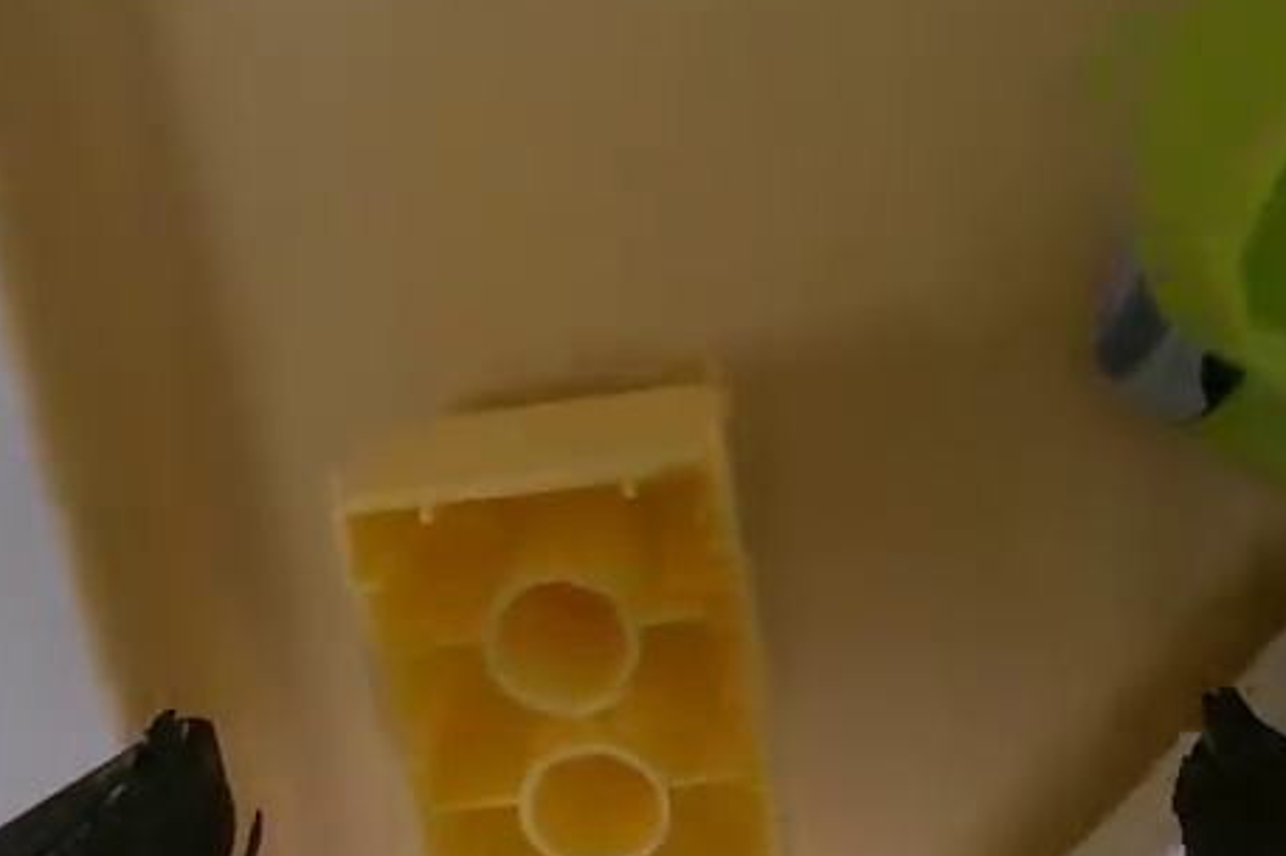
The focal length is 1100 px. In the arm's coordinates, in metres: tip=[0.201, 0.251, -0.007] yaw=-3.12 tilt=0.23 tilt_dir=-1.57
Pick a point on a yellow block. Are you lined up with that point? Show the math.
Yellow block: at (564, 668)
Spot straight below the gripper: (690, 742)
Error right in the picture: about -0.011 m
Error up in the picture: about 0.006 m
Picture right, in the arm's axes = (cos(yaw), sin(yaw)) = (cos(-3.12), sin(-3.12)) = (-1.000, -0.022)
Picture up, in the arm's axes = (-sin(yaw), cos(yaw)) = (0.022, -1.000)
Move = error right * picture right + error up * picture up = -0.011 * (-1.000, -0.022) + 0.006 * (0.022, -1.000) = (0.011, -0.006) m
New position = tip + move = (0.201, 0.251) + (0.011, -0.006) = (0.212, 0.245) m
Distance to move = sqrt(0.011^2 + (-0.006)^2) = 0.013 m
Lined up (within 0.02 m)? 0.013 < 0.02, so yes
